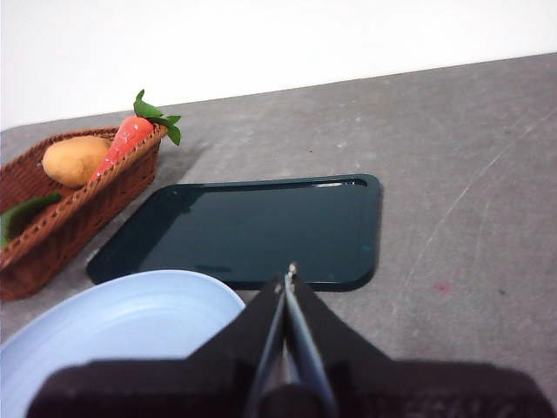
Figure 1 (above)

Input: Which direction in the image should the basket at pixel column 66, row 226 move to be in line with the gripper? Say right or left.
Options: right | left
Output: right
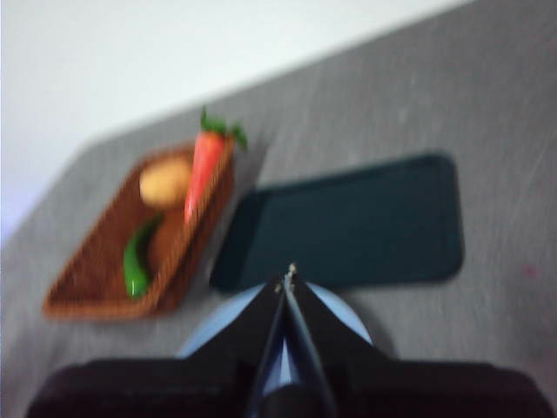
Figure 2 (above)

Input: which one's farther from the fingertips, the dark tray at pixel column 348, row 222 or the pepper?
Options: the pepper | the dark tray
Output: the pepper
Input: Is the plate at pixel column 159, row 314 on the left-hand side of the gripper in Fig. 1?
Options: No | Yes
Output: Yes
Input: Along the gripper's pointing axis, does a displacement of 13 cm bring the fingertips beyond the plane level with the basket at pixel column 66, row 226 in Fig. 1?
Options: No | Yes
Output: No
